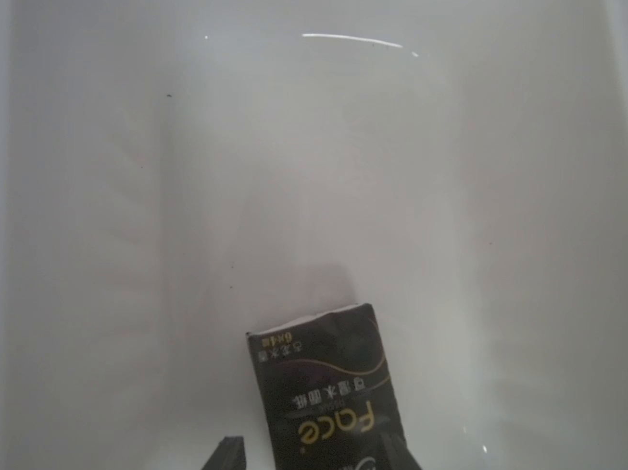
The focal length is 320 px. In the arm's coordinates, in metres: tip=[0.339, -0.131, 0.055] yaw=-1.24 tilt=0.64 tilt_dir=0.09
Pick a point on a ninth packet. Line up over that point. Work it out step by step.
Ninth packet: pixel (331, 403)
Going straight down, the gripper lands at: (271, 405)
Offset right in the picture: about 0.022 m
Offset up in the picture: about 0.001 m
Picture right, in the arm's axes = (cos(yaw), sin(yaw)) = (cos(-1.24), sin(-1.24)) = (0.325, -0.946)
Picture up, in the arm's axes = (-sin(yaw), cos(yaw)) = (0.946, 0.325)
Move = offset right * picture right + offset up * picture up = 0.022 * (0.325, -0.946) + 0.001 * (0.946, 0.325) = (0.008, -0.020) m
New position = tip + move = (0.339, -0.131) + (0.008, -0.020) = (0.347, -0.151) m
Distance to move = sqrt(0.008^2 + (-0.020)^2) = 0.022 m
Lined up already (within 0.02 m)? 0.022 >= 0.02, so no
